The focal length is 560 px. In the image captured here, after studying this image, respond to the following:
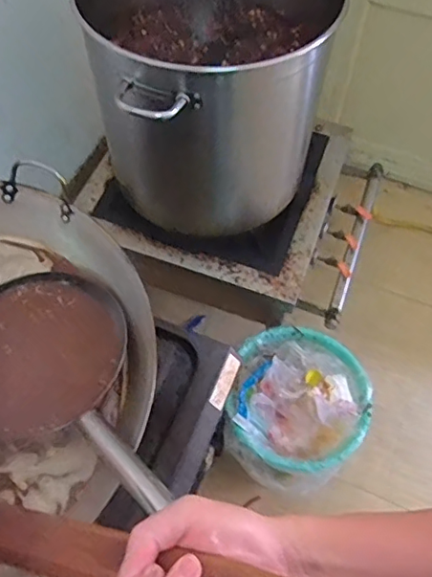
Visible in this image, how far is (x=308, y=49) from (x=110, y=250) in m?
0.486

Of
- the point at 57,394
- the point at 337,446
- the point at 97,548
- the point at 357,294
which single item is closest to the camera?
the point at 97,548

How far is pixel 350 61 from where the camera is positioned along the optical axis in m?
1.624

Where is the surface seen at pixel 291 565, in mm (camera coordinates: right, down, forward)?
(46, 168, 353)

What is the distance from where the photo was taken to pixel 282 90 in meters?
0.996

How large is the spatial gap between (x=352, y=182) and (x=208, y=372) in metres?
0.746

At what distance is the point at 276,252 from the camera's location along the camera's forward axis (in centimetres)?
121.9

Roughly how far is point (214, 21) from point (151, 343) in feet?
2.416

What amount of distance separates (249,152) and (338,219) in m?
0.347

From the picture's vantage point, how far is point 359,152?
168.2 cm

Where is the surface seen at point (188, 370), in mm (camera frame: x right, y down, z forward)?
(-42, 126, 871)

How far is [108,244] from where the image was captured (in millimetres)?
793

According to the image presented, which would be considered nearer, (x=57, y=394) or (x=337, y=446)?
(x=57, y=394)

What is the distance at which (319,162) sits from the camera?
130.2cm

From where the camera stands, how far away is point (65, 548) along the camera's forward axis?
0.377 metres

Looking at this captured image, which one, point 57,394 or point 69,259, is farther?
point 69,259

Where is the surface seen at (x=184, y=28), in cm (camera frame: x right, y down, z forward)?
(-6.3, -52.5, 110.5)

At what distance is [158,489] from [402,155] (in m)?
1.330

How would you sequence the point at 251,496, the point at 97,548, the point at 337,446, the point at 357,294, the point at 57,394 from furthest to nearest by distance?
the point at 357,294
the point at 251,496
the point at 337,446
the point at 57,394
the point at 97,548

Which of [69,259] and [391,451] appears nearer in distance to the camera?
[69,259]

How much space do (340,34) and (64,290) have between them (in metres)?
1.186

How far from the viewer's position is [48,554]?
378 mm

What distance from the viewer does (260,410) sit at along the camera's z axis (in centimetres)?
113.9
